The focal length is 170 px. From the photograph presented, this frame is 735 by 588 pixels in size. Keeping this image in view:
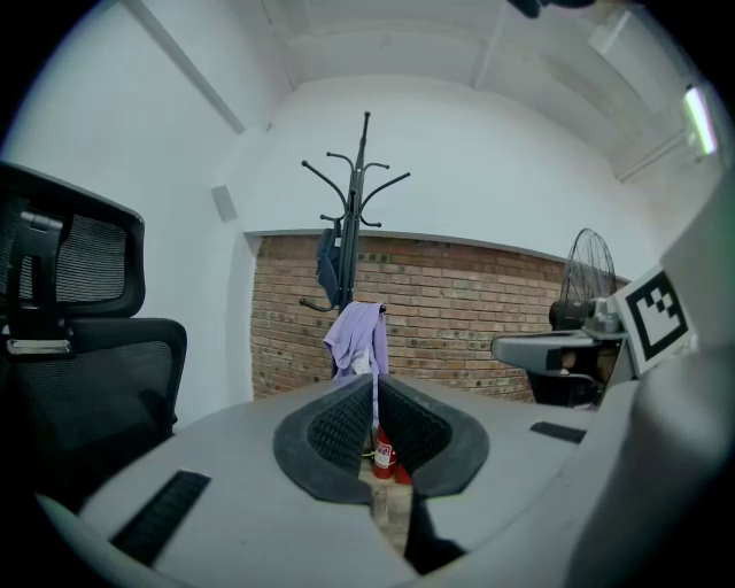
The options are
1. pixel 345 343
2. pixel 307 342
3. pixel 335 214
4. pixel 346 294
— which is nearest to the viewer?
pixel 345 343

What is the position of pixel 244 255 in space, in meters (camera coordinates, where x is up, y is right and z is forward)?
(0.239, -0.813, 0.967)

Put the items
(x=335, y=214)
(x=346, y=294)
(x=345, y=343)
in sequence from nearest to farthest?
(x=345, y=343) → (x=346, y=294) → (x=335, y=214)

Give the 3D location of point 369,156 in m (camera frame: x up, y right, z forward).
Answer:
(0.806, -0.004, 0.875)

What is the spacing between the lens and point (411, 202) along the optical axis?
0.838 m

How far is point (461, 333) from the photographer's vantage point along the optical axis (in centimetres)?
90.9

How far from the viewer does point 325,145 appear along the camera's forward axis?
0.908 meters

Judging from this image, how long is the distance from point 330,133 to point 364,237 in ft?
2.579

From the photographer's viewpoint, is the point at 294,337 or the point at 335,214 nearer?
the point at 335,214

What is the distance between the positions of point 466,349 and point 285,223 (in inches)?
49.93

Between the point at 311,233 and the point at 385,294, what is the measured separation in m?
0.545

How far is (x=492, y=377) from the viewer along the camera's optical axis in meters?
0.868

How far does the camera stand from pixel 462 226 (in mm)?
809

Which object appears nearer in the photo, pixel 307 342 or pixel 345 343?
pixel 345 343

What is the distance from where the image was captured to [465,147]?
2.695ft

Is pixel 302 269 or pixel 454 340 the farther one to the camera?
pixel 302 269

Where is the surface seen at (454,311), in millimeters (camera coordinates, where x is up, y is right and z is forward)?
(-110, 477, 921)

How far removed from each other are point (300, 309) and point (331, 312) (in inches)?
7.89

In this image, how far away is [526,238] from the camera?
769 mm

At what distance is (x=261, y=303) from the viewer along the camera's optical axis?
1.040 metres

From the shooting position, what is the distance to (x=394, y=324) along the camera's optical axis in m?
0.949

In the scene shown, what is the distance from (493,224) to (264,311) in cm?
146.8

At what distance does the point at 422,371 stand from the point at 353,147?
140.9 cm
